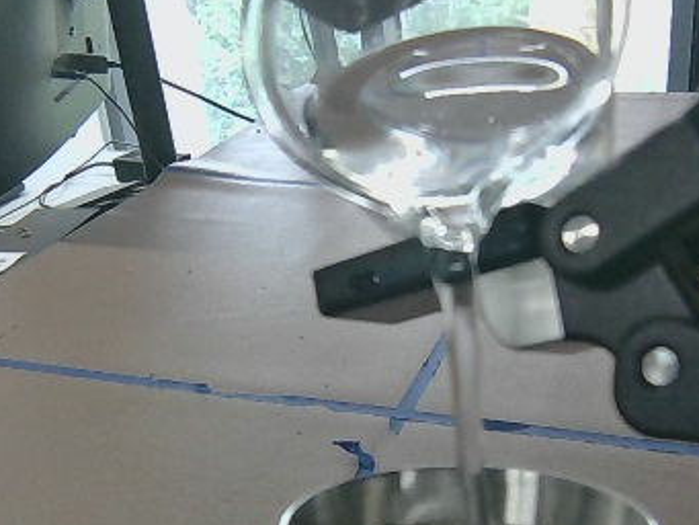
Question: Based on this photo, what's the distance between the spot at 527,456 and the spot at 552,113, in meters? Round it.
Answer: 0.40m

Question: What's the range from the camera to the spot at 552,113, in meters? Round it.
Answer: 0.14m

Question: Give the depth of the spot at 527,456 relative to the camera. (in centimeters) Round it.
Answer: 51cm

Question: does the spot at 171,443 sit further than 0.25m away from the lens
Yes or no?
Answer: yes

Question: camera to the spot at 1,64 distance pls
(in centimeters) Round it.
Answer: 90cm

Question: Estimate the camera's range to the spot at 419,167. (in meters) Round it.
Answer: 0.16m

